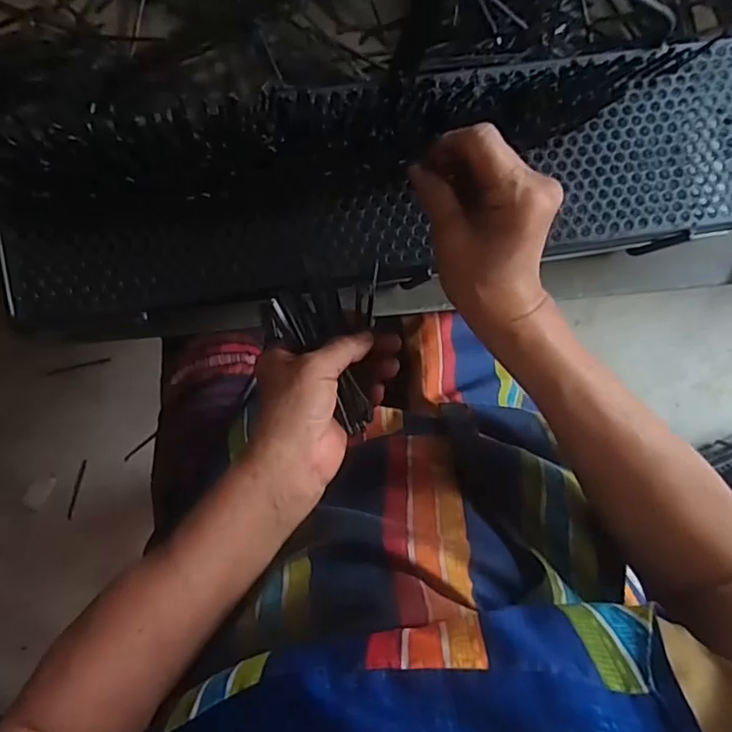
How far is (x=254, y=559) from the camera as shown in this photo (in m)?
0.34

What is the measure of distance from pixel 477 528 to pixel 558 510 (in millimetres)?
74

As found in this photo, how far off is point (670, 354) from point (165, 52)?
1009 mm

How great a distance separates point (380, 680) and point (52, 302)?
1.117ft

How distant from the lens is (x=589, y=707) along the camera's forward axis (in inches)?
8.62

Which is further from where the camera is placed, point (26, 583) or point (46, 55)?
point (26, 583)

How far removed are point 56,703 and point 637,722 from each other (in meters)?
0.29

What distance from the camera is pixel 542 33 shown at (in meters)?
0.51

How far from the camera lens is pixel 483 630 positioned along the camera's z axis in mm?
258

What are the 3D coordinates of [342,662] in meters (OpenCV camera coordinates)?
(-0.011, 0.133, 0.248)

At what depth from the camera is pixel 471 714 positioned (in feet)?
0.73

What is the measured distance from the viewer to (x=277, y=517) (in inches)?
13.38

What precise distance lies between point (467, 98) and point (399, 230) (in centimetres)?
9.9

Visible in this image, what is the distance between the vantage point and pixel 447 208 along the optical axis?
0.34m

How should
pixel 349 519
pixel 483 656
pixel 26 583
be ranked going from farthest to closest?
pixel 26 583
pixel 349 519
pixel 483 656

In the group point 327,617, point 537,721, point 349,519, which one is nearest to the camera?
point 537,721

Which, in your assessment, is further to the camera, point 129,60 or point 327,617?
point 129,60

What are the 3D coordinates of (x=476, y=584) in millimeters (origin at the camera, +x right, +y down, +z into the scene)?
(63, 127, 326)

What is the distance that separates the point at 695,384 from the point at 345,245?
96.7 centimetres

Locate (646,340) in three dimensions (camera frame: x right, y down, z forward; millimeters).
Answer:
(523, -45, 1092)

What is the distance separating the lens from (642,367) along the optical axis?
43.27 inches

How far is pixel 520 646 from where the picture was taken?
24.6 centimetres

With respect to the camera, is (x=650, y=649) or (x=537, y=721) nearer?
(x=537, y=721)
